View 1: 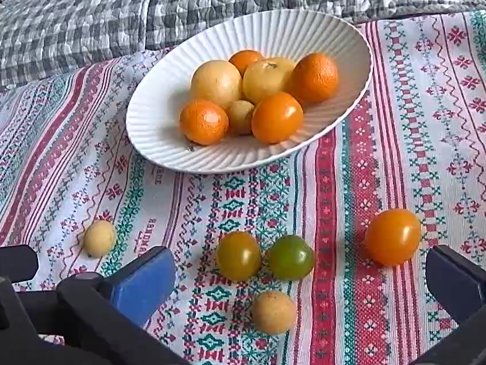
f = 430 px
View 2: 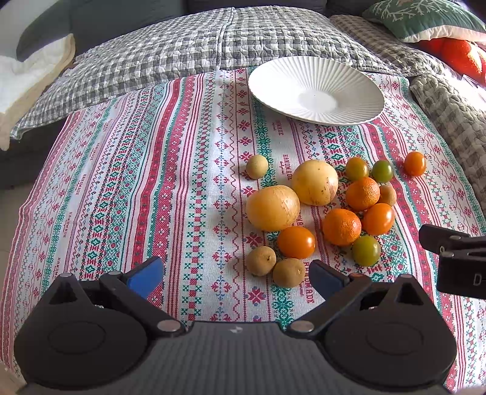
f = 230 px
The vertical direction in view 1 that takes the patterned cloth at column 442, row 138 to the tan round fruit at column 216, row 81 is up.
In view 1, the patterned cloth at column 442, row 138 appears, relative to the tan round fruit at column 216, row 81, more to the right.
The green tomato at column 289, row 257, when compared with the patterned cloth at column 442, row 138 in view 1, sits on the left.
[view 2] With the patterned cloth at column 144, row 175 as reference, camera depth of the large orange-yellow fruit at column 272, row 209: closer.
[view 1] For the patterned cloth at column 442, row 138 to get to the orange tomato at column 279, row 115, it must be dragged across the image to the left.
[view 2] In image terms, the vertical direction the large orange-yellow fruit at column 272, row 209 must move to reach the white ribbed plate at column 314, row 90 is up.
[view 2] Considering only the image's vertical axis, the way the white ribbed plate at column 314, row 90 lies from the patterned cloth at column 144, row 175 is up.
